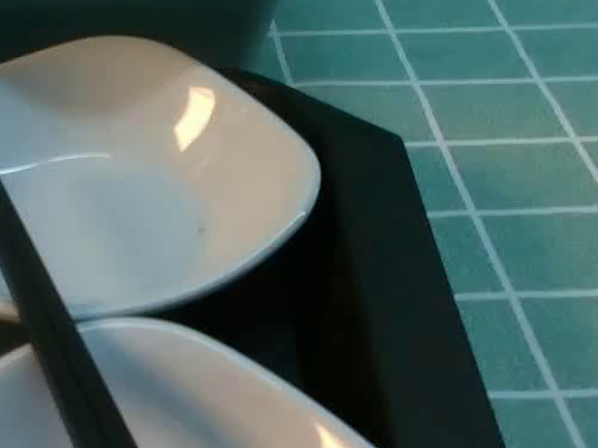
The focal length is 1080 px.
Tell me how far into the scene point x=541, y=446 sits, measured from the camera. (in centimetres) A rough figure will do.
Maybe 29 cm.
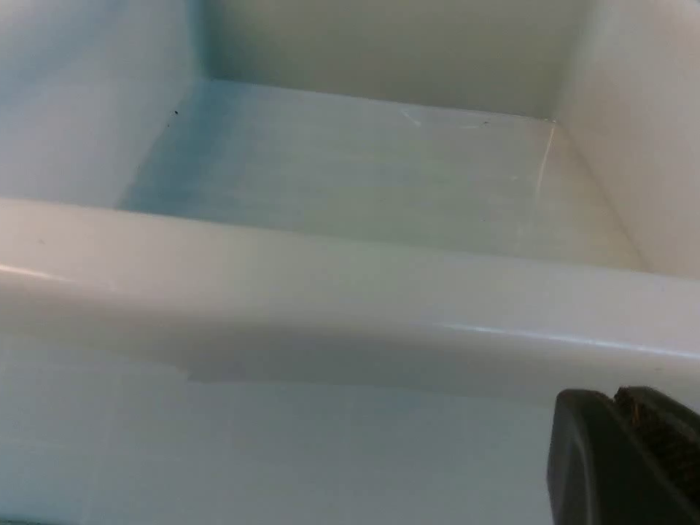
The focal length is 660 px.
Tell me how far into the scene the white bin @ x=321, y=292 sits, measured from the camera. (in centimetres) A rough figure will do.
Maybe 13 cm.
